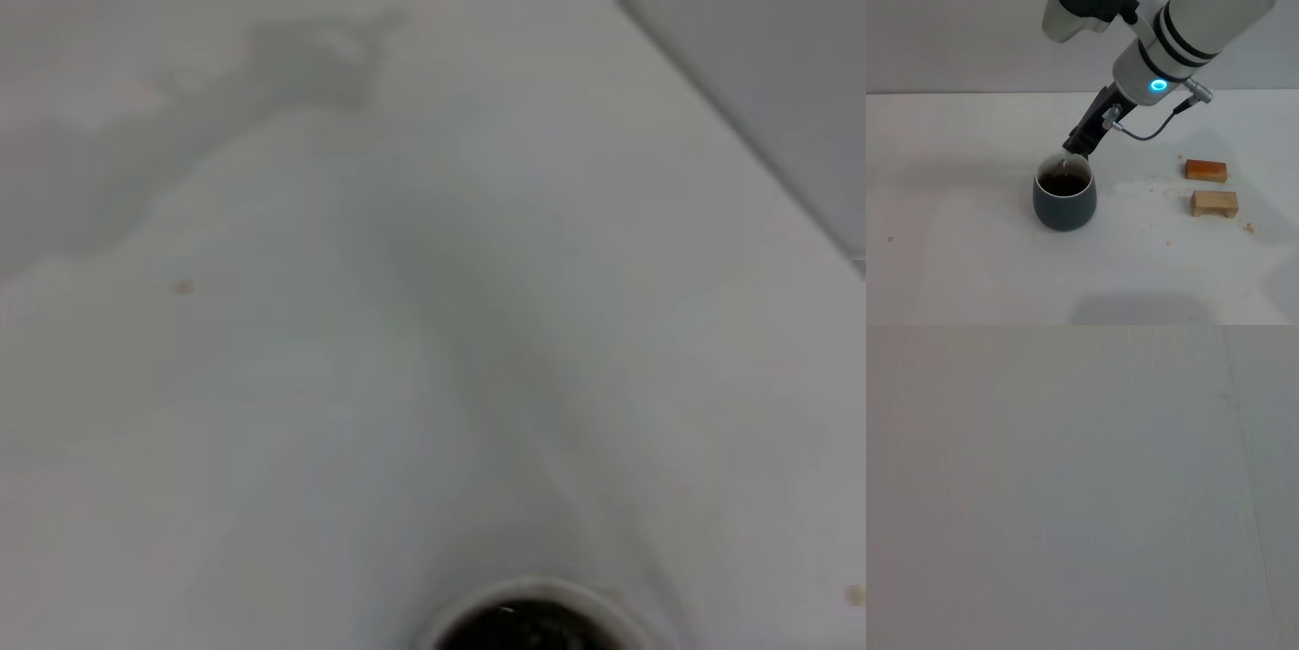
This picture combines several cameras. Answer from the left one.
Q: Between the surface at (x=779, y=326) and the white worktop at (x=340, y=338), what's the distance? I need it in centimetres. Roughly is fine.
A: It's about 21 cm.
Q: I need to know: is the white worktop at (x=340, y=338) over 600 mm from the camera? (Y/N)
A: N
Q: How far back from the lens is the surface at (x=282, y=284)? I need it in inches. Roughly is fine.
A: Its depth is about 16 in.
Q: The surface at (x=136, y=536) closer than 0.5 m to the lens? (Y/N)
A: Y
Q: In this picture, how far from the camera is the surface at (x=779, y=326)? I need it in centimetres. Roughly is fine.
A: 40 cm, roughly.
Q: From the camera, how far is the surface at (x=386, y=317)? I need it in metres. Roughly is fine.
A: Maybe 0.39 m.
